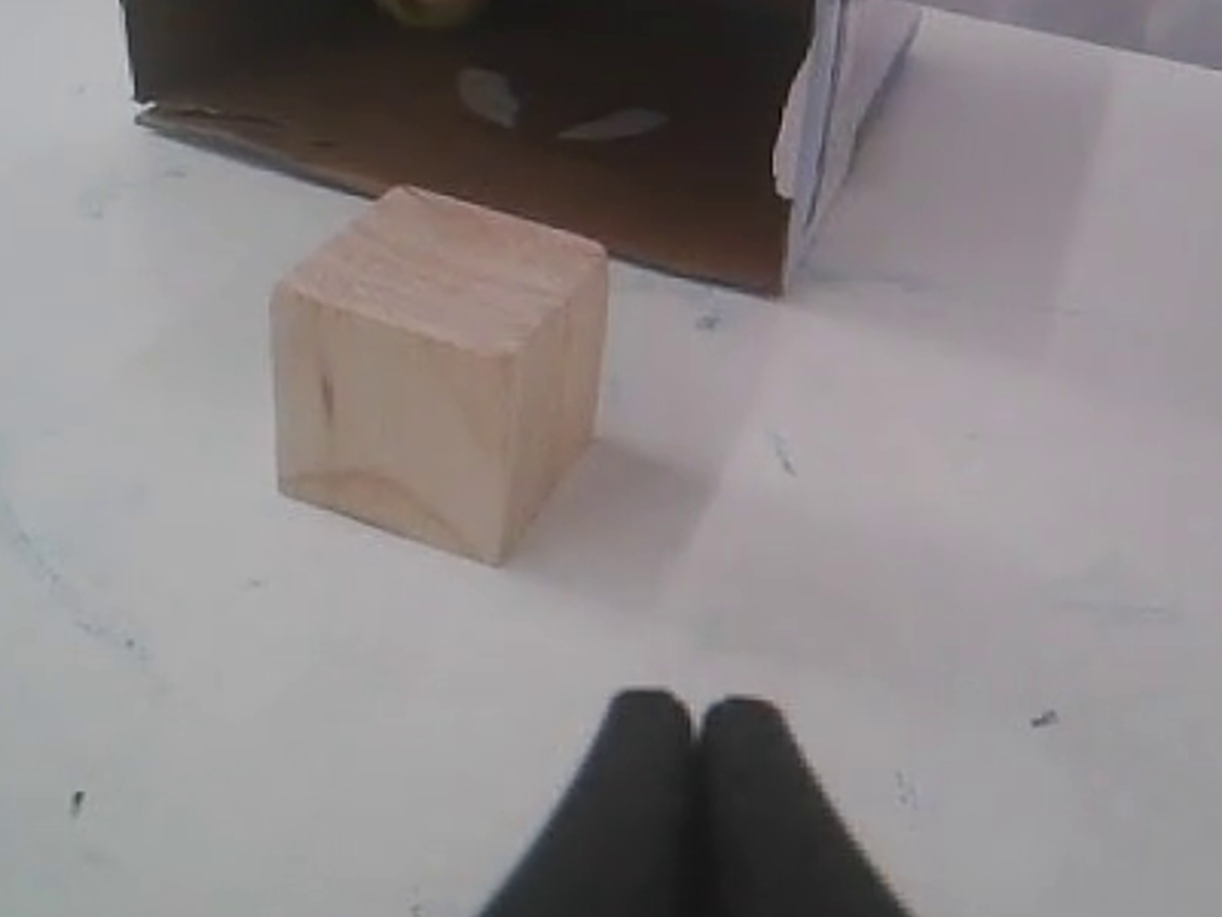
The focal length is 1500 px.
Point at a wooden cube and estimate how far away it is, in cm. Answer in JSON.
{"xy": [438, 337], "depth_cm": 32.9}
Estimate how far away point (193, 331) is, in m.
0.419
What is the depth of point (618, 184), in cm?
51.2
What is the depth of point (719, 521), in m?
0.381
